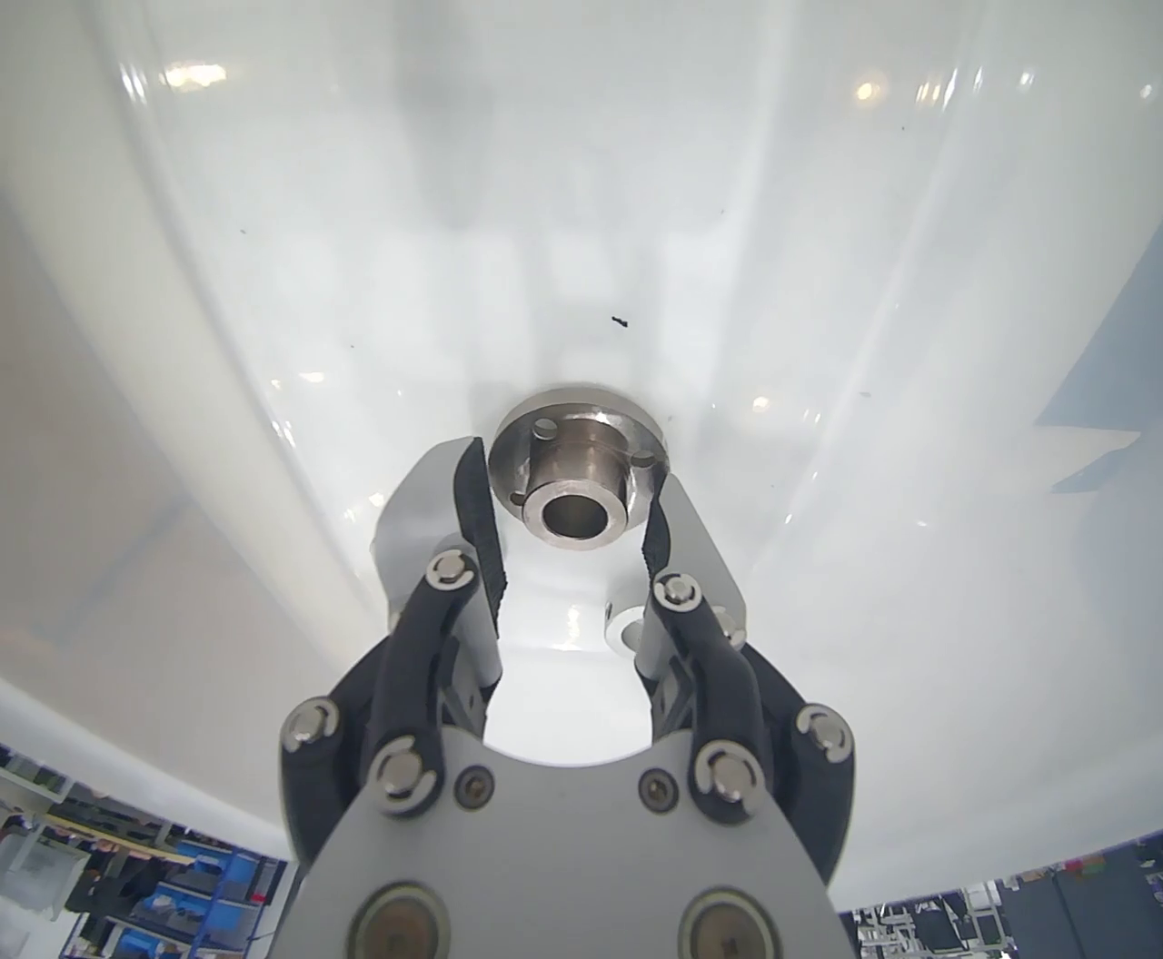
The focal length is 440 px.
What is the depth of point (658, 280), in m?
0.103
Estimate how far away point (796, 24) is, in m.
0.071
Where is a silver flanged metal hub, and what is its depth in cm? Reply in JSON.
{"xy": [572, 473], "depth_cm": 11.5}
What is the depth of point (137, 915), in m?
3.006
